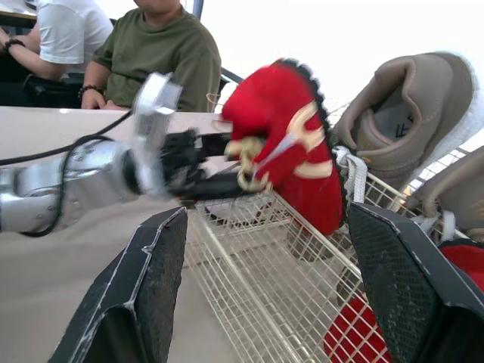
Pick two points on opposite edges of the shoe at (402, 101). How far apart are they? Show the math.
Actual size ≈ 9.3 cm
Edge pixels: (378, 68), (442, 155)
Apparent size = √((442 - 378)² + (155 - 68)²) = 108 px
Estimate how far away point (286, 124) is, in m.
0.216
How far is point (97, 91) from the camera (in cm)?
104.3
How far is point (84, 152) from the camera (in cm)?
28.2
